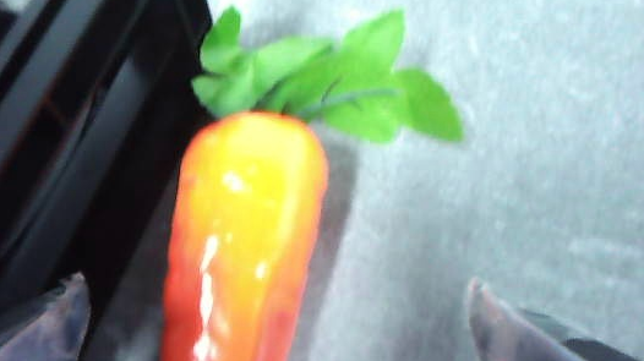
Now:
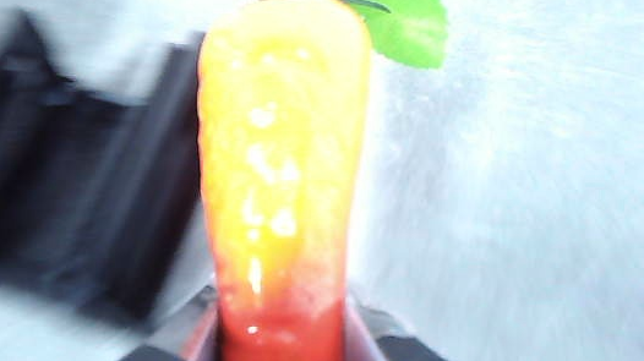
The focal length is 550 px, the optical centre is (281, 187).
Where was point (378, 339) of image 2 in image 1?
on the gripper
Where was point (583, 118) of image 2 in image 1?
out of view
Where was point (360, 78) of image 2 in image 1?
moved
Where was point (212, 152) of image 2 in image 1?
moved
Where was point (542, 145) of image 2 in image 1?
out of view
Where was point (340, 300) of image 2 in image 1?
moved
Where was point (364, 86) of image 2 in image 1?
moved
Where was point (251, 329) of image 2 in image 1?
moved
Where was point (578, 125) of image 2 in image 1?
out of view
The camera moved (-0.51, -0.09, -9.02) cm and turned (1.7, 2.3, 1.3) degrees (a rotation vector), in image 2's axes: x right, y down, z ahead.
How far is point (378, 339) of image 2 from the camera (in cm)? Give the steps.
Same point in image 1: it moves with the camera, so can't triangulate
Estimated depth ≈ 10.1 cm
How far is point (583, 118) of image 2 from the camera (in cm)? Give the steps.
Same point in image 1: out of view, so can't triangulate
Estimated depth ≈ 28.0 cm
